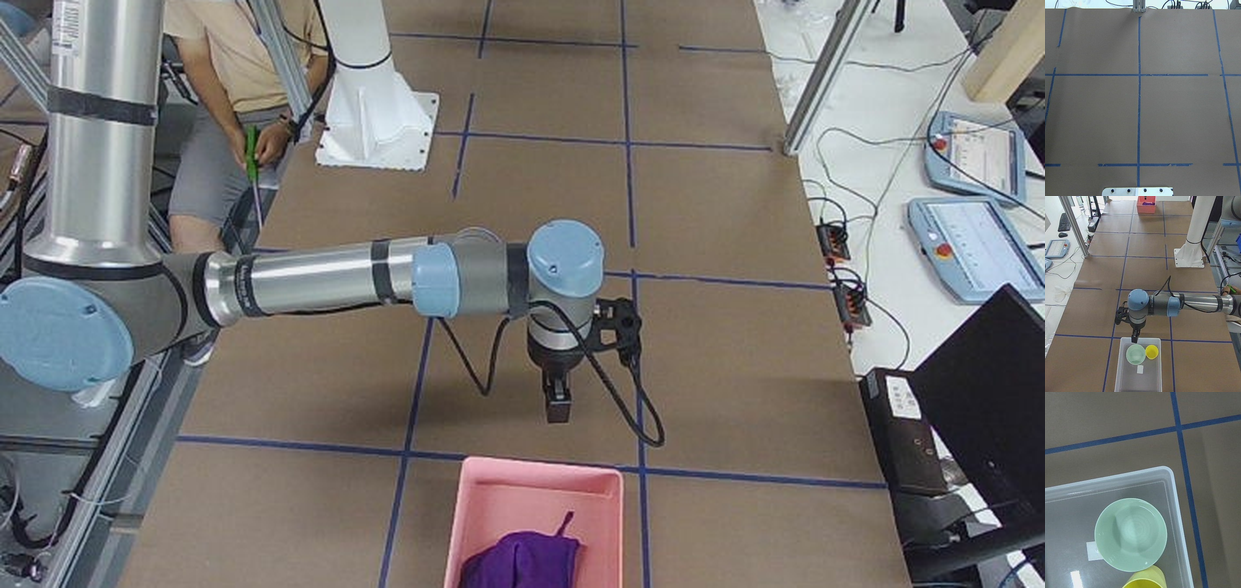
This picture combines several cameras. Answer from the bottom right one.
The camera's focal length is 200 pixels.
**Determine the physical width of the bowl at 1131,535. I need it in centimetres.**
about 12.4 cm

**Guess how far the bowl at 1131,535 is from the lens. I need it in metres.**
about 0.379 m

